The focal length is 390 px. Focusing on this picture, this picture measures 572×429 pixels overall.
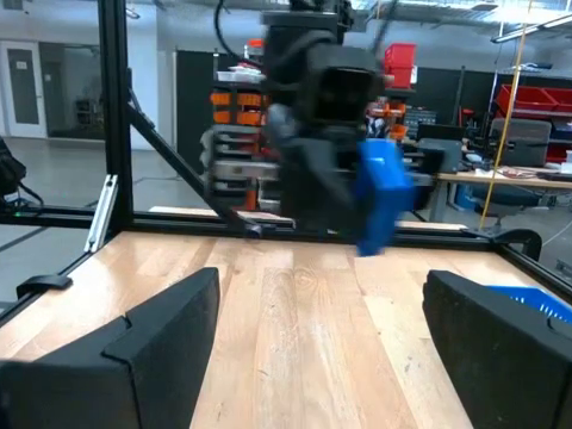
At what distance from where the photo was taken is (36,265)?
8.288 feet

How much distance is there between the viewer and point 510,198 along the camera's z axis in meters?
2.680

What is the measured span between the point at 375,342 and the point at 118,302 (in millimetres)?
319

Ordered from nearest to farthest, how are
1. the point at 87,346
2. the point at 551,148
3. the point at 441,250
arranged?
the point at 87,346
the point at 441,250
the point at 551,148

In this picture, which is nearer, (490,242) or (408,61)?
(490,242)

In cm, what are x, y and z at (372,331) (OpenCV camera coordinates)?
(10.2, 13.9, 45.7)

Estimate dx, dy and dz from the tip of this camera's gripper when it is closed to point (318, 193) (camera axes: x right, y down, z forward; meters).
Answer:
(0.011, -0.032, 0.129)

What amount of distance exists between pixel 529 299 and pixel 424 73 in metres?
4.861

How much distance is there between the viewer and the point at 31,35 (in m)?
4.766

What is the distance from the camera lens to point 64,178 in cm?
372.8

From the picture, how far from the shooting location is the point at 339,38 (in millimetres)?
338

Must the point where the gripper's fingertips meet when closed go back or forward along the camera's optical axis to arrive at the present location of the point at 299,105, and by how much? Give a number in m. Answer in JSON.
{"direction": "forward", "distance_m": 0.184}

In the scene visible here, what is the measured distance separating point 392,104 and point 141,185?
8.127 feet

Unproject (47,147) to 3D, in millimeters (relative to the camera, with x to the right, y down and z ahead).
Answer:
(-3183, -897, 5067)

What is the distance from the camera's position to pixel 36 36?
4.771 metres

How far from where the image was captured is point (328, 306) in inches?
19.94

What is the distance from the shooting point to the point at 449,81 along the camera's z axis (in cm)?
472.6

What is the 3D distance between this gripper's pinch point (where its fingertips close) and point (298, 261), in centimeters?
54.0

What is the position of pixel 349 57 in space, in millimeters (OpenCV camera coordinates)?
(46, -112, 276)

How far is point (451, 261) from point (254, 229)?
0.360 meters

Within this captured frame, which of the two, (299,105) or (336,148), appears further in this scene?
(299,105)

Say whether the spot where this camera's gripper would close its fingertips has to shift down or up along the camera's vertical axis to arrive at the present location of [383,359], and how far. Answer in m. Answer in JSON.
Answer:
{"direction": "down", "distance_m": 0.133}

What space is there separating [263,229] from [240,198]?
45.3cm

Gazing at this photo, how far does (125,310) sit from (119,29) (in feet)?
1.553

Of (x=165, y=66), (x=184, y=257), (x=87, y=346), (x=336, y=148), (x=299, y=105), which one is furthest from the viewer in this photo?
(x=165, y=66)

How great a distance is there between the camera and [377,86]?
28.3 centimetres

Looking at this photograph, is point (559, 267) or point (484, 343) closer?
point (484, 343)
